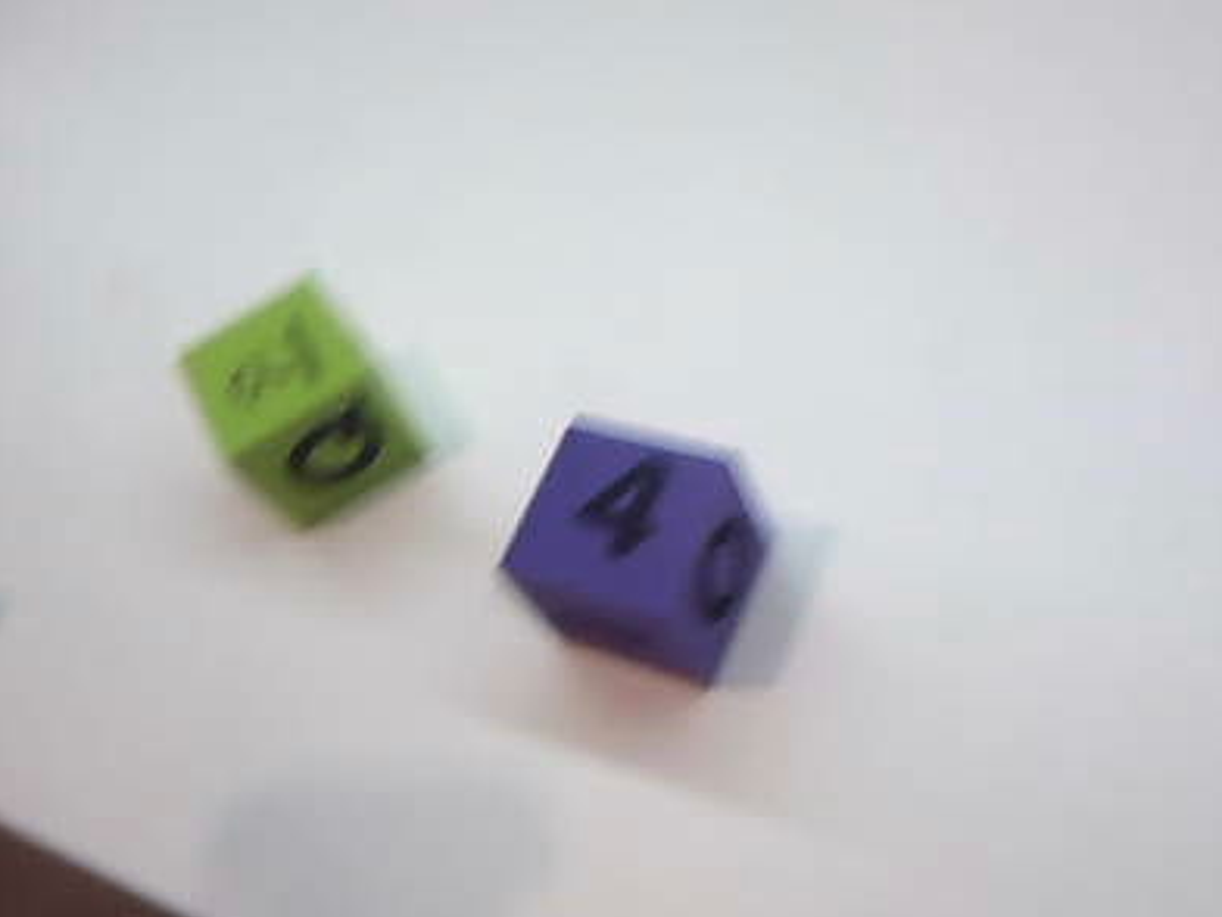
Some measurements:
Query: Looking at the green block at 297,403, how wide is it?
Result: 50 millimeters
Query: Tell me the distance from the camera to the green block at 297,403.
Result: 420 millimeters
